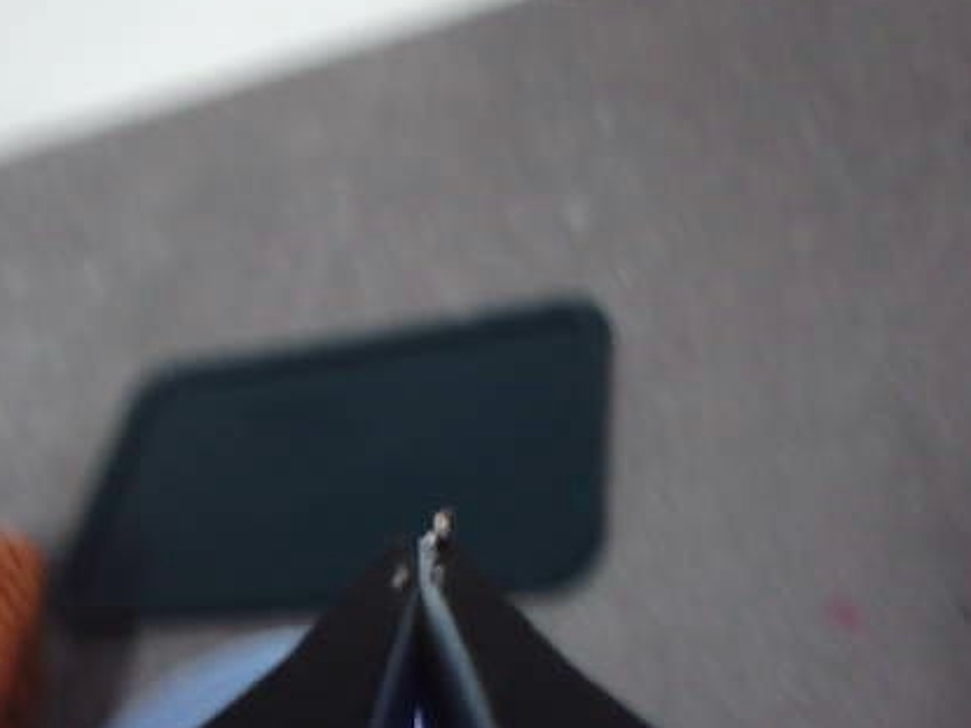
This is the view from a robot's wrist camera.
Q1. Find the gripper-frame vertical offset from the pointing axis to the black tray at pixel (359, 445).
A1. Go 14.5 centimeters down.

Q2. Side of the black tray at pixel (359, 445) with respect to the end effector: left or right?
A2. Confirmed: left.

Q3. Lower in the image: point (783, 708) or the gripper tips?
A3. In the image, point (783, 708) appears lower than the gripper tips.

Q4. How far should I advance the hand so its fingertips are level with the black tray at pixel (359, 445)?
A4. Roughly 34.3 centimeters ahead of the tips.

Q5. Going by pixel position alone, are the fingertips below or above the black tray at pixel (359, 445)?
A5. In the picture, the fingertips are below the black tray at pixel (359, 445).

